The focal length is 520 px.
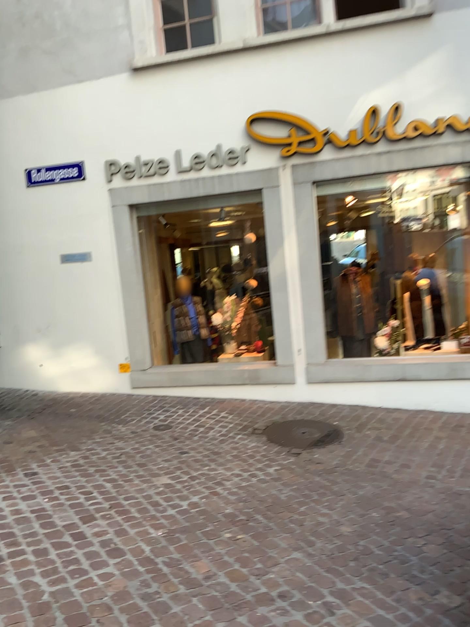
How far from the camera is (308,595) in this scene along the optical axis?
233cm

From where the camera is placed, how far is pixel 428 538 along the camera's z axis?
2.85 metres

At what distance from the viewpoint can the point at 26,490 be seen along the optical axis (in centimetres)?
335

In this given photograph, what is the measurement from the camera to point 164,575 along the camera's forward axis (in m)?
2.44

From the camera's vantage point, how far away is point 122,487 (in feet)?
11.3

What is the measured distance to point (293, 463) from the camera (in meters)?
4.01

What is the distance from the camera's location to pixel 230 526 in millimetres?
2939

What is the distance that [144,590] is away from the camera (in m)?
2.33

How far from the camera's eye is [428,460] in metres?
4.03

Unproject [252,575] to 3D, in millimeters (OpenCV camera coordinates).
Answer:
(77, 1249, 2465)

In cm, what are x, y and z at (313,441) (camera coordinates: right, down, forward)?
(67, 112, 453)

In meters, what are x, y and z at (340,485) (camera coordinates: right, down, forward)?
(0.72, 1.19, 3.58)

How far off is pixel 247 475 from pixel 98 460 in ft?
3.76

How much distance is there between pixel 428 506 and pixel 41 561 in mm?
2262
